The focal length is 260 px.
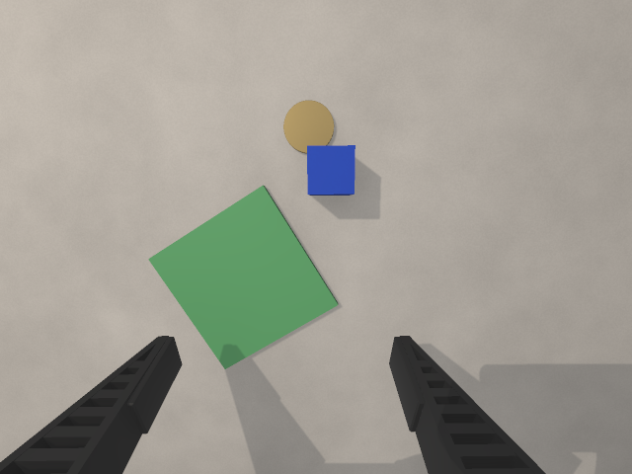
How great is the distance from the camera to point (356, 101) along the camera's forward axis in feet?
0.397

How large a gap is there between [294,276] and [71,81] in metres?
0.140

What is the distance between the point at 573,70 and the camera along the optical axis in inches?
4.57

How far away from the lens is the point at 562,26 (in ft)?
0.374

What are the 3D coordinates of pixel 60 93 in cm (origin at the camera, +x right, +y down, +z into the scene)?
(-12.1, -6.8, 12.6)

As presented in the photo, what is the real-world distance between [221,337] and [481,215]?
0.142 metres

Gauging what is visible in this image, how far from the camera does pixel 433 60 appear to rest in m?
0.118

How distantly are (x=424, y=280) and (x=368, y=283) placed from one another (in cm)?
2.7

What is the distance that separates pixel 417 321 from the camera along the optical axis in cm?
13.4

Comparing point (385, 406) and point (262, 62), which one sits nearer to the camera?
point (262, 62)

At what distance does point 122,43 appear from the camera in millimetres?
122

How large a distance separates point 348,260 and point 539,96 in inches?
4.45

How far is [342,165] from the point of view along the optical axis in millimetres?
106

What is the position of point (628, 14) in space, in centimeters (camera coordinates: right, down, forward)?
(13.3, -9.5, 11.2)

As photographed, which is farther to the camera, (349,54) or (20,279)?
(20,279)

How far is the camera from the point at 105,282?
5.41 inches
